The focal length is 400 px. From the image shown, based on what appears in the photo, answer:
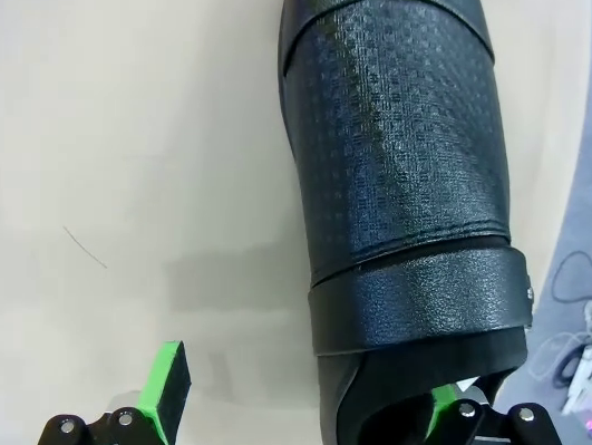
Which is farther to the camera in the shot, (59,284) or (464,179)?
(59,284)

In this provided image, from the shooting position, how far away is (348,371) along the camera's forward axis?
110 millimetres

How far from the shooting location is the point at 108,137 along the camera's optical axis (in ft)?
0.521

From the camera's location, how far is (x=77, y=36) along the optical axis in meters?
0.141

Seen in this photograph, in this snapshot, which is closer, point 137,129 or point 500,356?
point 500,356

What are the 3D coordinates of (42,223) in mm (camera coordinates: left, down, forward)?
(121, 0, 168)

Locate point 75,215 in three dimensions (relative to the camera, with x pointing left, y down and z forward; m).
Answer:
(0.103, -0.004, 0.170)

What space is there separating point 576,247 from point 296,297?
155.8 cm

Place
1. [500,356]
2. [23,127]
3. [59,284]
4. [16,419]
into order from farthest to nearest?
[16,419], [59,284], [23,127], [500,356]

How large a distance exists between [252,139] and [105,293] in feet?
0.348

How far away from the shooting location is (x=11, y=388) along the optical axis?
20.4 cm

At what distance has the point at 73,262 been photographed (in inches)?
7.00

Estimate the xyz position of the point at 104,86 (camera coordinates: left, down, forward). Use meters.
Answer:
(0.080, -0.058, 0.151)

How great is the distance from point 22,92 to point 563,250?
1.631m

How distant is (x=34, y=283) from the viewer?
0.588 ft

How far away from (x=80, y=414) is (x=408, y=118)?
0.832ft

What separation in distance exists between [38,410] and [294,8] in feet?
0.913

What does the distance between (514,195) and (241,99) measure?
0.472 ft

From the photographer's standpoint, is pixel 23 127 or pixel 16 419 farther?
pixel 16 419

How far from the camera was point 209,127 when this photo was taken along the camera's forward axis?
0.163 m

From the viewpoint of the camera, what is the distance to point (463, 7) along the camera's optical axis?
115 mm

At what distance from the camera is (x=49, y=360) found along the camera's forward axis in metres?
0.198

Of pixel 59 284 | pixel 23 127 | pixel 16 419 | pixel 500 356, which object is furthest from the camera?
pixel 16 419
